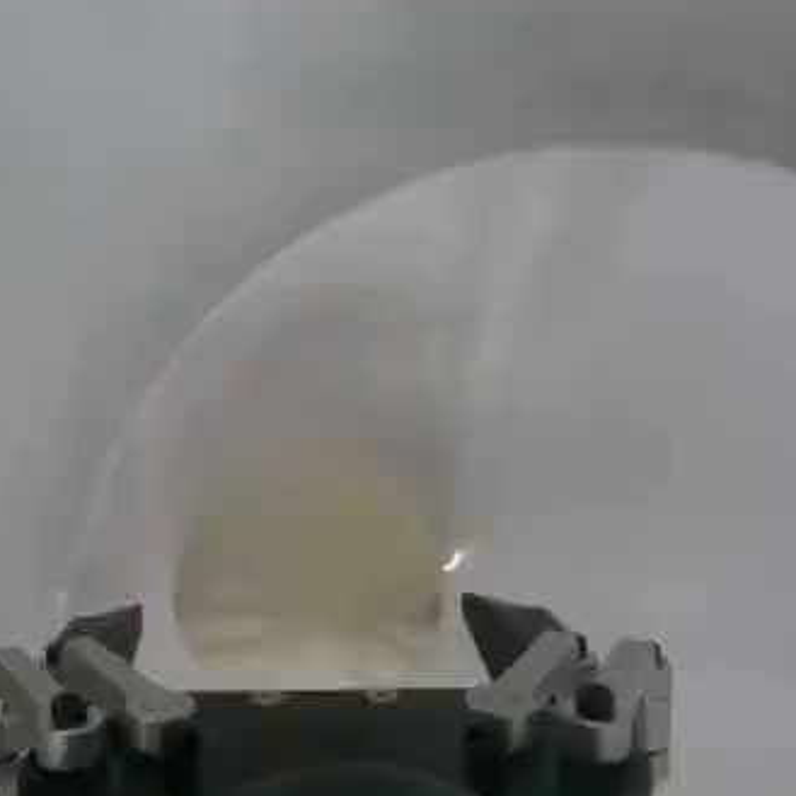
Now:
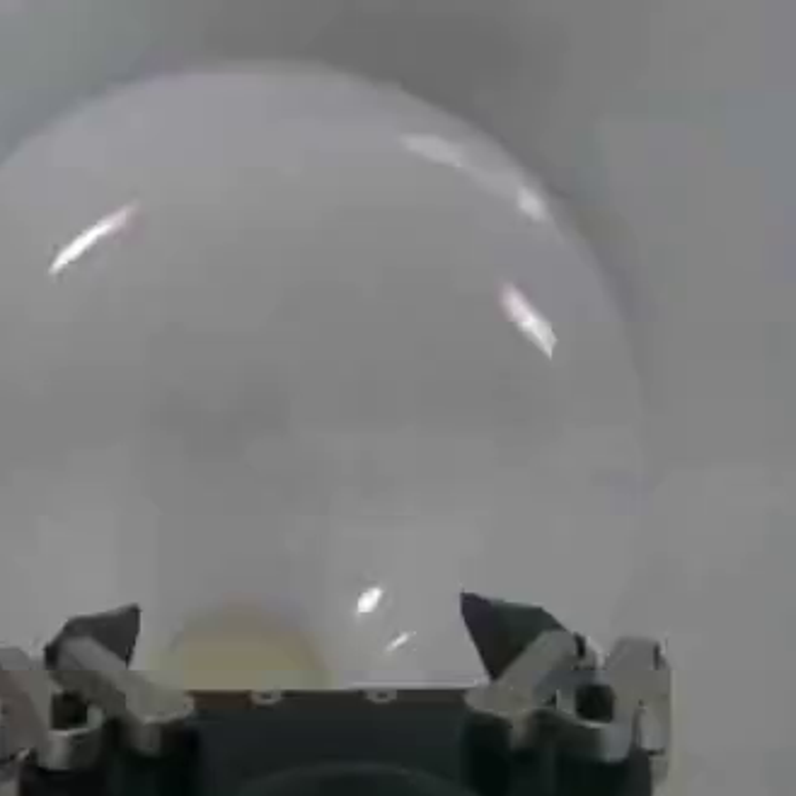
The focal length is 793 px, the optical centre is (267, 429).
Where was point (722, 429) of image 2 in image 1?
out of view
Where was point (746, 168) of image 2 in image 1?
out of view
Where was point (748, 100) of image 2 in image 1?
out of view
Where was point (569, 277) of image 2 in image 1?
out of view
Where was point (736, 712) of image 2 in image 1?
out of view
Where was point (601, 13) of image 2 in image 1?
out of view
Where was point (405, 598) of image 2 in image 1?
out of view
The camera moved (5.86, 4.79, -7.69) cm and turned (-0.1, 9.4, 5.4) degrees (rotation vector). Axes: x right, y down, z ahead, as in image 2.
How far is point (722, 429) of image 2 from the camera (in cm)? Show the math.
Match in image 1: out of view, so can't triangulate
Depth ≈ 35.5 cm
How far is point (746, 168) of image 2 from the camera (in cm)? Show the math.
Match in image 1: out of view, so can't triangulate
Depth ≈ 34.8 cm
